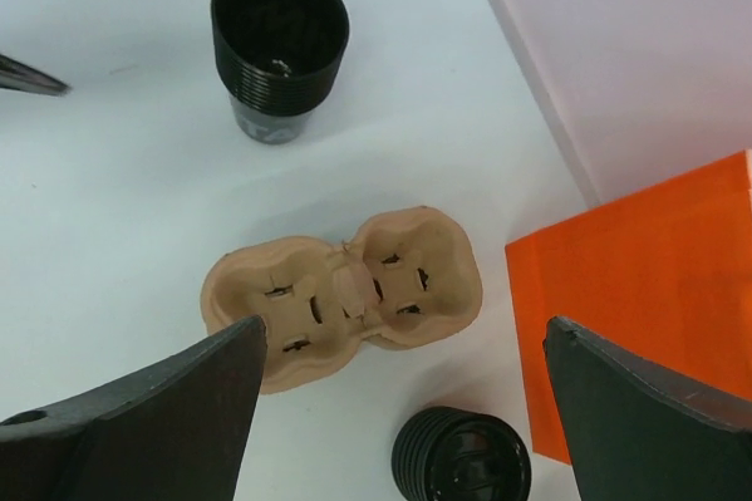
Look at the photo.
**Question:** Should the jaws be shifted right to match up with the small black cup at (458, 461)?
[A] No
[B] Yes
**Answer:** [B]

**Question:** How much does the wrist need to advance for the fingertips to be even with the orange bag at (657, 269)?
[A] 2.4 in
[B] 4.7 in
[C] 0.6 in
[D] 1.2 in
**Answer:** [B]

**Question:** tcp to the small black cup at (458, 461) along the approach axis, how far
[A] 14.3 in
[B] 3.5 in
[C] 1.8 in
[D] 7.1 in
**Answer:** [C]

**Question:** What lateral correction lines the TCP up with the orange bag at (657, 269)?
[A] left by 6.4 in
[B] right by 6.4 in
**Answer:** [B]

